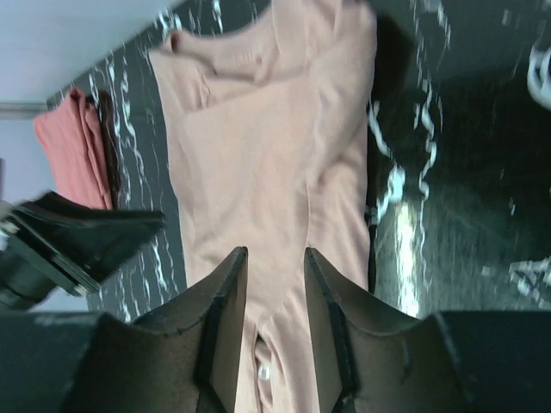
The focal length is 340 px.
the point at (91, 277) vs the point at (306, 157) closest	The point at (306, 157)
the point at (249, 107) depth value	27 cm
larger camera distance the point at (205, 194) or the point at (22, 102)	The point at (22, 102)
camera-nearest of the point at (471, 154) and the point at (15, 232)	The point at (471, 154)
the point at (471, 154) / the point at (15, 232) distance	34 cm
